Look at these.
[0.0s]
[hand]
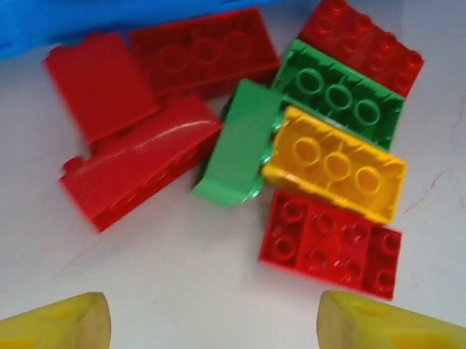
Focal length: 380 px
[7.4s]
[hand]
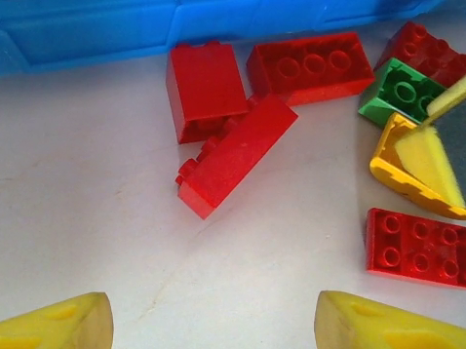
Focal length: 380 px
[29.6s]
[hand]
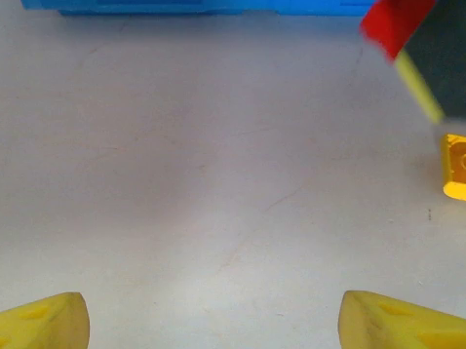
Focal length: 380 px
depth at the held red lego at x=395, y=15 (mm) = 194
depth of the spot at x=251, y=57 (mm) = 258
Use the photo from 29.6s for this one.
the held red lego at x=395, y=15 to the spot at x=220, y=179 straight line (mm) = 123
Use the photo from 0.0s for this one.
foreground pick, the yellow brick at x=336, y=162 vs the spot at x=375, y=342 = spot at x=375, y=342
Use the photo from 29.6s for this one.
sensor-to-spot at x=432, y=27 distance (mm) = 146
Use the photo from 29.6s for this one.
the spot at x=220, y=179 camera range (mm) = 221
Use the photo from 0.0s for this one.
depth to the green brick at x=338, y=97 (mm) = 189
